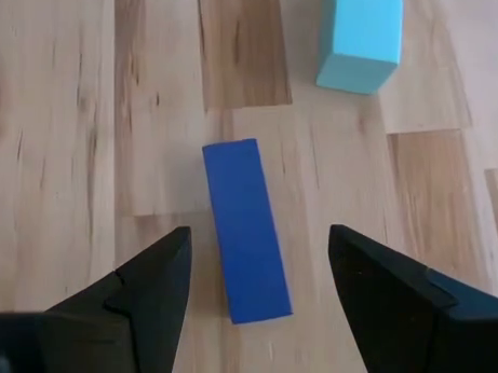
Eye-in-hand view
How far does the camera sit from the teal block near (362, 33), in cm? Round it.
15

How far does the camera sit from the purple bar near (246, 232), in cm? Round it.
15

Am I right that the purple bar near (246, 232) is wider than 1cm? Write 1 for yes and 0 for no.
1

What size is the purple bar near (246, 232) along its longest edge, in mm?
75

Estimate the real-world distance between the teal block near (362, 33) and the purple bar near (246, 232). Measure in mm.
98

